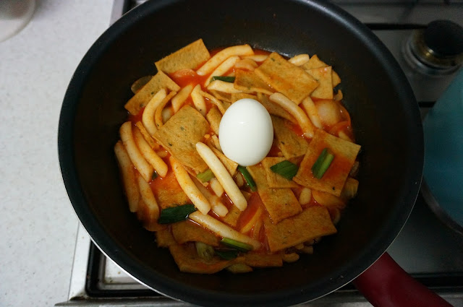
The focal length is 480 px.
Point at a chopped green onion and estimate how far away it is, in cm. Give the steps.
Pixel: (176, 214)
Endpoints: (158, 219), (194, 207)
Size in pixels = √((194 − 158)² + (219 − 207)²) = 38 px
True size ≈ 3.1 cm
Distance = focal length × true size ÷ size in pixels = 480 × 3.1 ÷ 38 = 39.2 cm
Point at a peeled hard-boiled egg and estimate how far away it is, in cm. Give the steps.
Pixel: (246, 132)
Endpoints: (244, 165), (247, 98)
Size in pixels = √((247 − 244)² + (165 − 98)²) = 67 px
True size ≈ 5.4 cm
Distance = focal length × true size ÷ size in pixels = 480 × 5.4 ÷ 67 = 38.7 cm
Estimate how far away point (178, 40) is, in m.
0.439
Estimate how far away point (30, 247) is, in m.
0.398
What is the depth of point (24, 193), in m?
0.417
